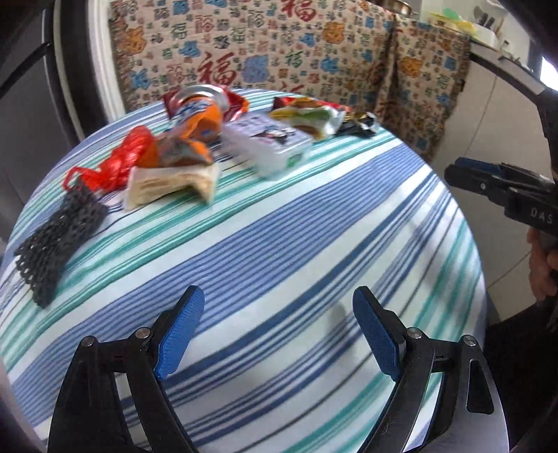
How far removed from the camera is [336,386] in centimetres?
10.0

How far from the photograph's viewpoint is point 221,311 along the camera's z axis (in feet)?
0.417

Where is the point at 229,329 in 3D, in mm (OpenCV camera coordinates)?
(-29, 61, 120)

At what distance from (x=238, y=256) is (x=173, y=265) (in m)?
0.049

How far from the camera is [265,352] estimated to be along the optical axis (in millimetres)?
113

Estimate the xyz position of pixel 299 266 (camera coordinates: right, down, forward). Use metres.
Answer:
(0.016, 0.026, 0.151)

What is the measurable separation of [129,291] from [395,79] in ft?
3.133

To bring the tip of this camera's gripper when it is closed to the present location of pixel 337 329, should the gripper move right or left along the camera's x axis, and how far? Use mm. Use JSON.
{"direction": "right", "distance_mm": 39}

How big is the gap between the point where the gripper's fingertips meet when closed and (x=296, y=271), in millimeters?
24

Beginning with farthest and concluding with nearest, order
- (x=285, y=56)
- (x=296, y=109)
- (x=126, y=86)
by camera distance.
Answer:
(x=285, y=56) > (x=126, y=86) > (x=296, y=109)

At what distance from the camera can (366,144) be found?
275 mm

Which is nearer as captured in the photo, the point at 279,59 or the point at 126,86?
the point at 126,86

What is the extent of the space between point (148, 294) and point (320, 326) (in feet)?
0.392

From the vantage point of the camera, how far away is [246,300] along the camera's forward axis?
13.3 cm

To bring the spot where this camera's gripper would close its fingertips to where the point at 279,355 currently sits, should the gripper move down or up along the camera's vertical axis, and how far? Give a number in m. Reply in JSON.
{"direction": "down", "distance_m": 0.040}

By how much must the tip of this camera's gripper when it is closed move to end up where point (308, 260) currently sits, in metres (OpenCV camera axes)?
(0.023, -0.012, 0.024)

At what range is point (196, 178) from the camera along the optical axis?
0.156 meters

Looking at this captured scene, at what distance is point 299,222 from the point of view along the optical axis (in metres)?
0.176

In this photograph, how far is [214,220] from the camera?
0.172 m

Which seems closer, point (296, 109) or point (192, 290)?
point (192, 290)

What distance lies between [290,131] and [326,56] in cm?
59.1

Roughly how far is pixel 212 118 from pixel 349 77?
72.2 centimetres

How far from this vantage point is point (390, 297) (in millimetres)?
138

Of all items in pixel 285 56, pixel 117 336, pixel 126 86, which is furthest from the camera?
pixel 285 56

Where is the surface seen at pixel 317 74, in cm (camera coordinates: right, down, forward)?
(13.7, -53.0, 58.2)

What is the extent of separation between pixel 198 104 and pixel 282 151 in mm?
93

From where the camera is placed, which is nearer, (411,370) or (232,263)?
(411,370)
